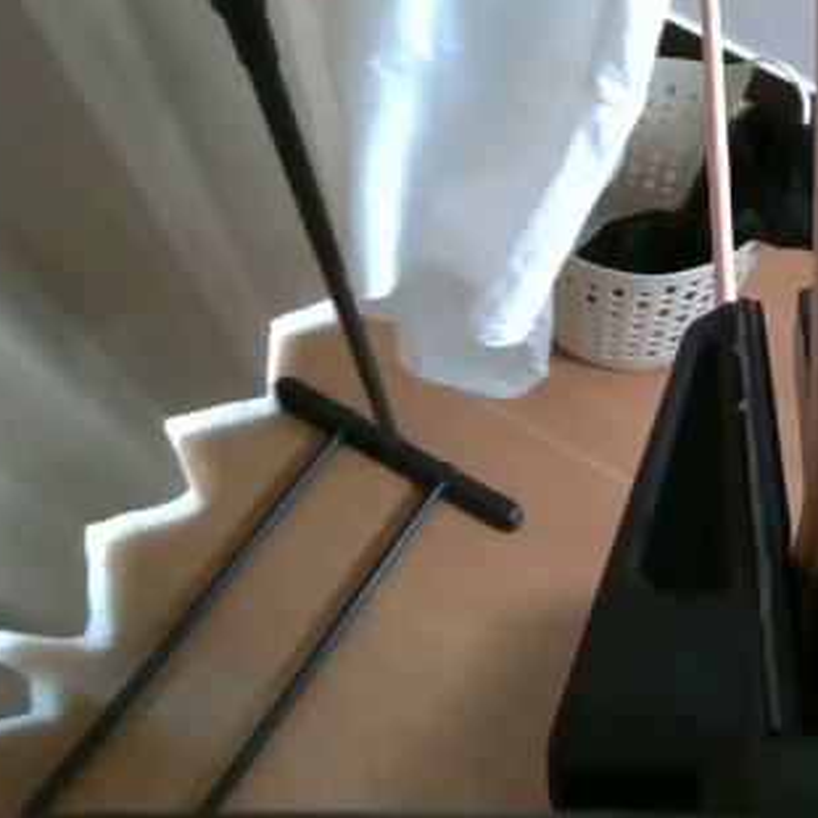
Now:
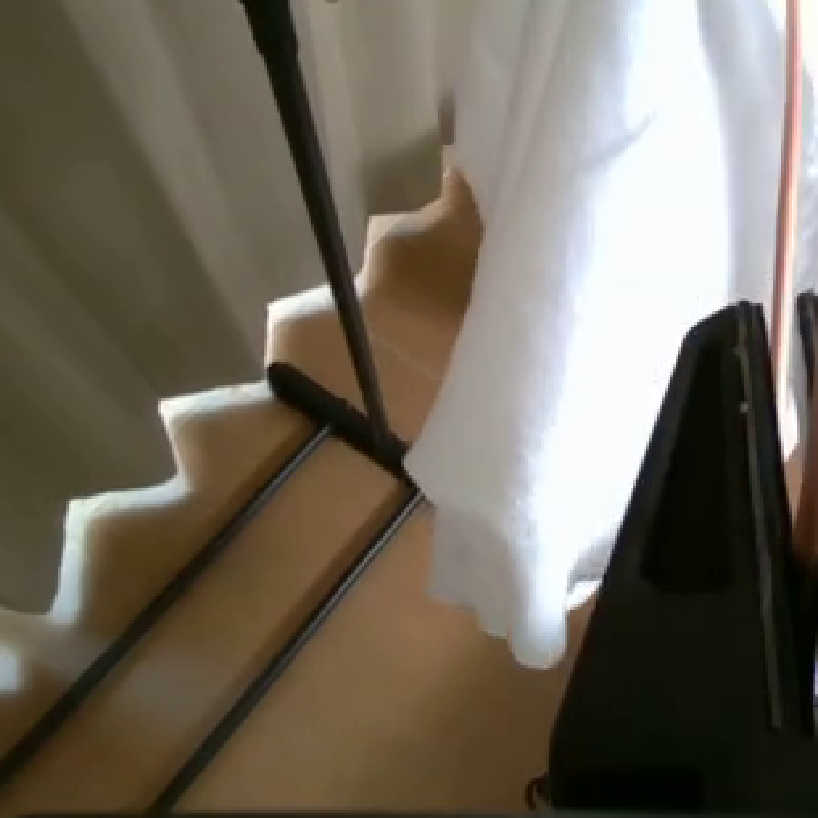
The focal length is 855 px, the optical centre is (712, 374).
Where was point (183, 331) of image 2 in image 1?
[188, 351]
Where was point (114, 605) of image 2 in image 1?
[144, 625]
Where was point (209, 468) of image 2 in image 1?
[223, 484]
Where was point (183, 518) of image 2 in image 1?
[202, 535]
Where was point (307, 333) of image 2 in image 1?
[311, 348]
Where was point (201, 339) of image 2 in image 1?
[205, 358]
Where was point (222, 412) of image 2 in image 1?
[232, 429]
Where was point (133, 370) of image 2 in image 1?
[139, 392]
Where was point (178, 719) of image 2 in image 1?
[213, 730]
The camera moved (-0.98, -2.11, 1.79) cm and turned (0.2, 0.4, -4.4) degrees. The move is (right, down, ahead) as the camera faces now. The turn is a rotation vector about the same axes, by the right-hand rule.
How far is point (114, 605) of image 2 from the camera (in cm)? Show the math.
Same point in image 1: (144, 625)
Lens distortion: too large to triangulate
Depth by eye ≈ 104.6 cm
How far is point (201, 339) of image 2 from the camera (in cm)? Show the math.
Same point in image 1: (205, 358)
Lens distortion: small
Without the rotation = (205, 358) rotated by (-0.2, -0.4, 4.4) degrees = (200, 322)
Disparity in y = 322 - 339 = -17 px
Pixels from centre = 322 - 374 = -52 px
Depth = (focal length × move down - pixels from centre × move ahead) / disparity = (855 × (-2.11) - (-52) × 1.79) / (-17) = (-1804.05 - (-93.08)) / (-17) = -1710.97 / (-17) = 100.6 cm
